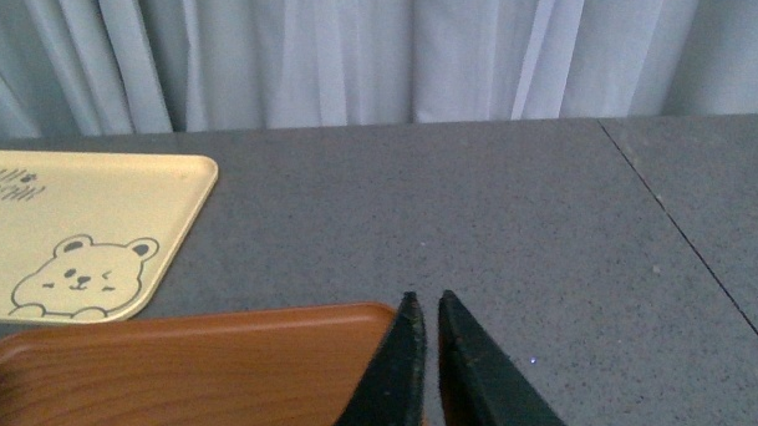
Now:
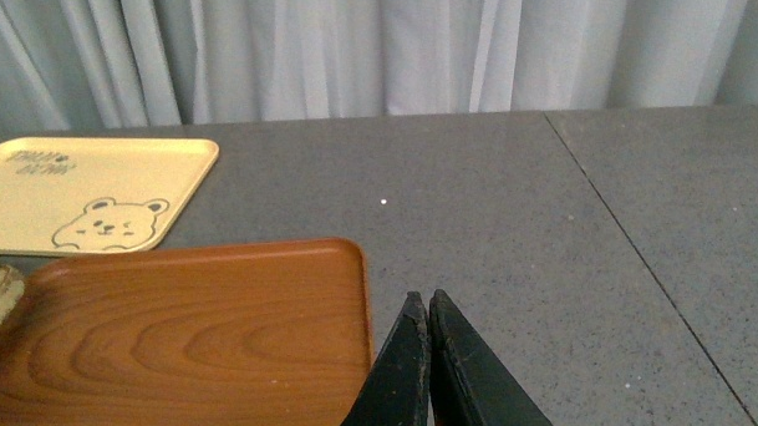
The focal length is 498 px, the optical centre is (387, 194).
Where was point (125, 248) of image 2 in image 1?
[104, 311]
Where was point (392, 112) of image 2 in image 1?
[421, 119]
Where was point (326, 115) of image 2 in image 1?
[344, 121]
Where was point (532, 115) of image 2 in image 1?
[585, 124]
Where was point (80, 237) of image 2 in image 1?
[47, 293]
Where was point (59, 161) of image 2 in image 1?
[24, 181]
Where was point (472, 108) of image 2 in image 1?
[515, 115]
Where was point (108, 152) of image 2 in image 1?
[86, 170]
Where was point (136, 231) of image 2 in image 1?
[118, 284]
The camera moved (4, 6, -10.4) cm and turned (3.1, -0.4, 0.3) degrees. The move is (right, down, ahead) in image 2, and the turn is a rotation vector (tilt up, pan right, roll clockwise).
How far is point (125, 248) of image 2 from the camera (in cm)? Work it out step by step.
In image 1: (104, 311)
Lens distortion: small
Corrected for the turn = (104, 311) rotated by (-3.1, 0.4, -0.3) degrees = (105, 341)
Disparity in y = 341 − 248 = 93 px
Pixels from centre = 341 − 194 = 147 px
Depth = (focal length × move down − pixels from centre × move ahead) ÷ disparity = (498 × 6 − 147 × (-10.4)) ÷ 93 = (2988 − (-1528.8)) ÷ 93 = 4516.8 ÷ 93 = 48.6 cm
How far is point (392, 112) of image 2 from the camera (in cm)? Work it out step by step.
In image 1: (421, 119)
Lens distortion: small
Corrected for the turn = (421, 119) rotated by (-3.1, 0.4, -0.3) degrees = (424, 146)
Disparity in y = 146 − 112 = 34 px
Pixels from centre = 146 − 194 = -48 px
Depth = (focal length × move down − pixels from centre × move ahead) ÷ disparity = (498 × 6 − (-48) × (-10.4)) ÷ 34 = (2988 − 499.2) ÷ 34 = 2488.8 ÷ 34 = 73.2 cm
